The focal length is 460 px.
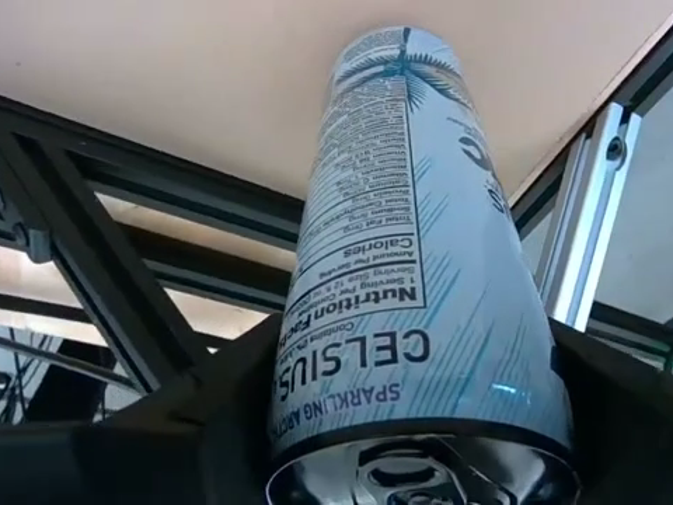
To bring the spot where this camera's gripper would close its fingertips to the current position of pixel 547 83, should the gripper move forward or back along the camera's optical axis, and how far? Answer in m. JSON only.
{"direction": "forward", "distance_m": 0.110}

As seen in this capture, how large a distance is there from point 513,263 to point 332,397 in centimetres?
4.5

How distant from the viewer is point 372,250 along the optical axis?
84mm

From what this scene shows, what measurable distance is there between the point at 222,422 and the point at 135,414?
0.038ft

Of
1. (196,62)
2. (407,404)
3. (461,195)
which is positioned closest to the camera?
(407,404)

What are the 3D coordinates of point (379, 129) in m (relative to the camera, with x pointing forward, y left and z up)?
(0.108, -0.010, 0.029)

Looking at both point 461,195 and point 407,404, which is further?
point 461,195

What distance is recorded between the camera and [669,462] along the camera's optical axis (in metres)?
0.058

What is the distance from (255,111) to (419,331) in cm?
16.3

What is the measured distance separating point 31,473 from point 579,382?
0.260 ft

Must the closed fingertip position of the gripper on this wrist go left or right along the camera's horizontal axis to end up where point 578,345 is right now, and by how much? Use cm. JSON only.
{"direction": "right", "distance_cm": 2.9}

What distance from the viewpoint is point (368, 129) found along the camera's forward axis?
0.110 m

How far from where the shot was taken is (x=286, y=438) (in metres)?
0.070

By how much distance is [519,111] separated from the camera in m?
0.227

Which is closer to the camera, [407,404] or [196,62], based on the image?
[407,404]

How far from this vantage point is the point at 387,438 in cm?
6.2

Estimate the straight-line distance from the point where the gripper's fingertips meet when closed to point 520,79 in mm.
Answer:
165

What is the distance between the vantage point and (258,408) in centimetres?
8.0

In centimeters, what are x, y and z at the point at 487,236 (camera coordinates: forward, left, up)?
(8.7, -3.0, 0.3)

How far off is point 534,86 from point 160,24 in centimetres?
16.9

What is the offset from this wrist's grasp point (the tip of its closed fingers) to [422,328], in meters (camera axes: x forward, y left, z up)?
(-0.038, 0.004, 0.008)

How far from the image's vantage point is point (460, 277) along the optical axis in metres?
0.078

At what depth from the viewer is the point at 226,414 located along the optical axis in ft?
0.221

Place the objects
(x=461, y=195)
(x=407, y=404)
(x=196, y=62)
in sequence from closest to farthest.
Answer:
1. (x=407, y=404)
2. (x=461, y=195)
3. (x=196, y=62)

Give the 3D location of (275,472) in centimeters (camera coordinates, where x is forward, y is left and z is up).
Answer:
(6.8, 0.9, -3.3)

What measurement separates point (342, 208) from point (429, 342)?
0.037 m

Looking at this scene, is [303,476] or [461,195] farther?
[461,195]
